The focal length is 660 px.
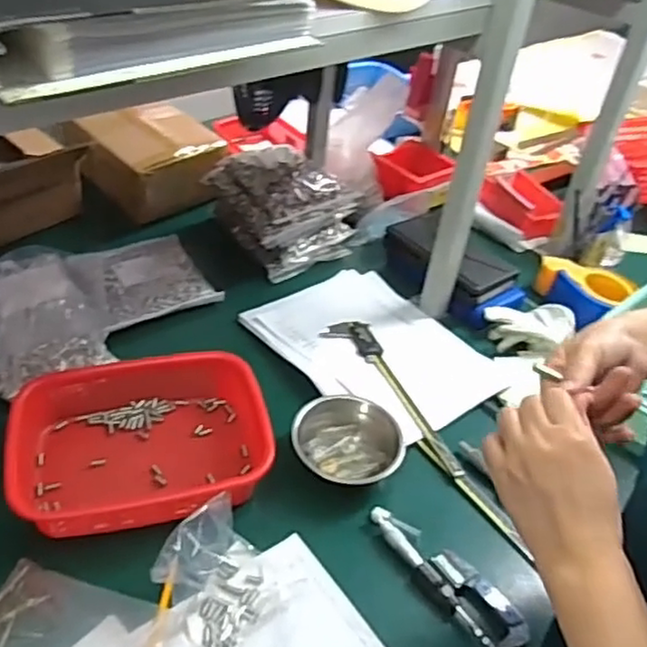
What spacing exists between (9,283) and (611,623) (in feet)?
2.64

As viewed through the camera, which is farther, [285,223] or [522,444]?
[285,223]

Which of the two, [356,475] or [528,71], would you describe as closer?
[356,475]

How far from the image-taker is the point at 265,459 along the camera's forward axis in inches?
29.04

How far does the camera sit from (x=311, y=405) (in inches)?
31.89

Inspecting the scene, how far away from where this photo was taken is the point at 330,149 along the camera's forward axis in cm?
109.4

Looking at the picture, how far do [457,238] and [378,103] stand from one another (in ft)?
1.05

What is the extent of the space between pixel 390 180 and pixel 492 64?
17.32 inches

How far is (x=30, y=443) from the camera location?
0.73 metres

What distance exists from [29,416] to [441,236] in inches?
22.84

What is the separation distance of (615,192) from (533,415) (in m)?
0.70

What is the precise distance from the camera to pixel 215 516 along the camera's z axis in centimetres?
67.8

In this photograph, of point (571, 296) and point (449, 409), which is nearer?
point (449, 409)

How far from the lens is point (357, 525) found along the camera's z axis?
0.75 meters

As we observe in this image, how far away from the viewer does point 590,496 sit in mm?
443

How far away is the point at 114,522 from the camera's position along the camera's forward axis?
700mm

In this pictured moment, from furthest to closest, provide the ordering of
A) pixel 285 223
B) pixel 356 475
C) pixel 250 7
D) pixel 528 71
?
pixel 528 71 > pixel 285 223 > pixel 356 475 > pixel 250 7

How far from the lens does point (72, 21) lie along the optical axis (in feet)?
1.41

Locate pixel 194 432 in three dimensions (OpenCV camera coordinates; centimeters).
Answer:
(-16.0, 13.4, 80.6)

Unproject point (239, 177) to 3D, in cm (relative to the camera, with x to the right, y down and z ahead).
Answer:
(-13.8, -23.6, 105.1)

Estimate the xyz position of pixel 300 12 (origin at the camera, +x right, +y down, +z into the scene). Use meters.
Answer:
(-0.020, -0.262, 0.546)

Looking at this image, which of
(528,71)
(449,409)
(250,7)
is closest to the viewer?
(250,7)

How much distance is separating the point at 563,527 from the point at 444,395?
0.45 meters
